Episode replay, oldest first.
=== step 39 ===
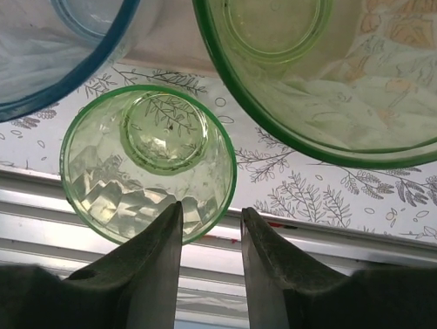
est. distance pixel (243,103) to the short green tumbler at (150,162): 118 mm
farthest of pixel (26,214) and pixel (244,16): pixel (26,214)
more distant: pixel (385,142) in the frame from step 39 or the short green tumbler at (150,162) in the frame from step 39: the short green tumbler at (150,162) in the frame from step 39
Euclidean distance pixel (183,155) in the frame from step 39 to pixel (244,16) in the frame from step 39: 84 mm
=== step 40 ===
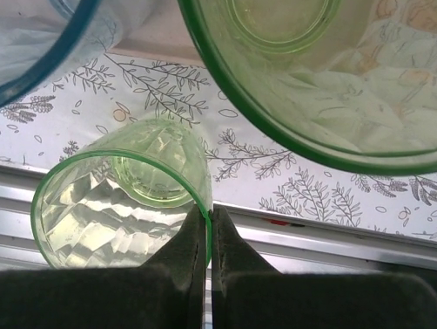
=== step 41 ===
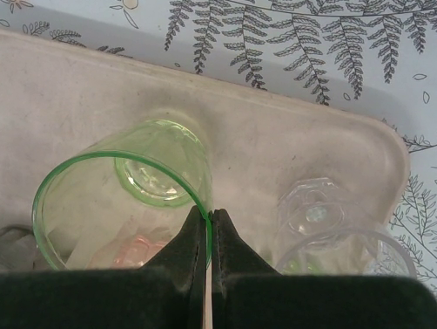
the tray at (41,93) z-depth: 204 mm
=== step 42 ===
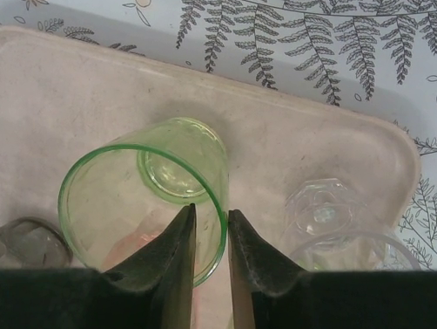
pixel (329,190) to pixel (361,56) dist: 78 mm
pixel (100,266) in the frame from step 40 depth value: 154 mm
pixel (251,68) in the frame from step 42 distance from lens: 192 mm
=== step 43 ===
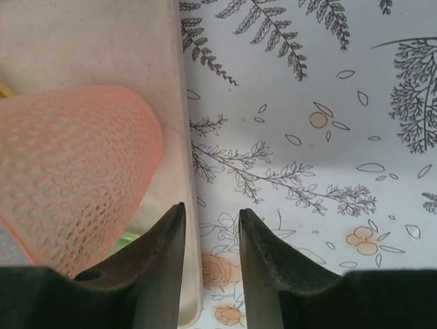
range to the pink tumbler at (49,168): 95 mm
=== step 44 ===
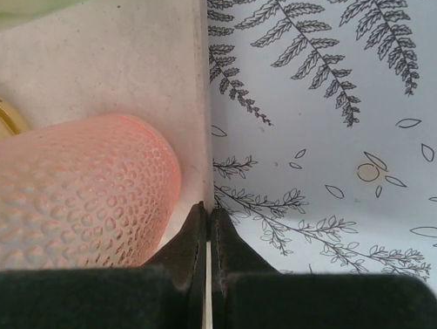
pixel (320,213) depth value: 137 mm
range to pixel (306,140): 125 mm
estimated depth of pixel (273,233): 150 mm
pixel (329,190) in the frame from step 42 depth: 209 mm
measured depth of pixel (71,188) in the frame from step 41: 152 mm
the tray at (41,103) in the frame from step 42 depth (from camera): 213 mm
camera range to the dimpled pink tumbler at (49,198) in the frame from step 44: 89 mm
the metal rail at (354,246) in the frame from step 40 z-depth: 241 mm
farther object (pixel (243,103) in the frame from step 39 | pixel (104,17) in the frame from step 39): pixel (104,17) in the frame from step 39
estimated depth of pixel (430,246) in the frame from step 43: 160 mm
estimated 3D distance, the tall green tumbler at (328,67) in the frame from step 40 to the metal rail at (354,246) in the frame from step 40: 127 mm
